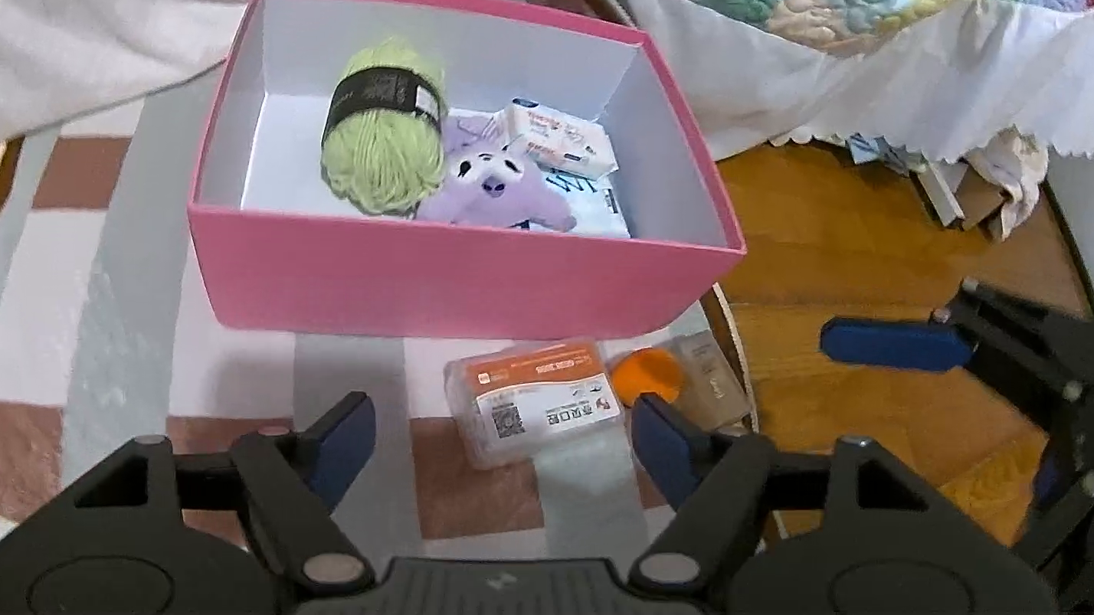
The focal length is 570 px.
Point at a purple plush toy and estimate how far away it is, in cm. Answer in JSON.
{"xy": [489, 185], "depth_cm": 36.1}
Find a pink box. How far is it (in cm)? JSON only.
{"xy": [289, 255], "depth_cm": 24.3}
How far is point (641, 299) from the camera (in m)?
0.321
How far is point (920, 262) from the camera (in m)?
0.584
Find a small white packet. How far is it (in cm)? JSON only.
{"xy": [558, 141], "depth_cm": 38.8}
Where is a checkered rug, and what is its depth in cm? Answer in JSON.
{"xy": [85, 338], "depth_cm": 26.4}
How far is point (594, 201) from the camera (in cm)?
40.6
